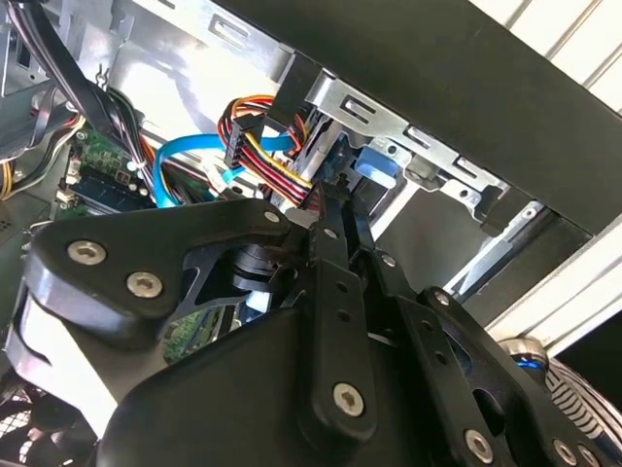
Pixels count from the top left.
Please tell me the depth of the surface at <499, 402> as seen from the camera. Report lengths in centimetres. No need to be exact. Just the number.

10

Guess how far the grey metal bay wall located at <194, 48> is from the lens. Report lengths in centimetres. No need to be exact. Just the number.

28

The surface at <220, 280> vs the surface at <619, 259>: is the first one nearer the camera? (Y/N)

Y

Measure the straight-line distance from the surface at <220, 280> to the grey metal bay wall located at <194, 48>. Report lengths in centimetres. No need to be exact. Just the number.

23

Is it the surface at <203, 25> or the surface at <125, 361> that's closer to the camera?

surface at <125, 361>

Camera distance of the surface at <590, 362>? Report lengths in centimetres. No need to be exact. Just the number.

47

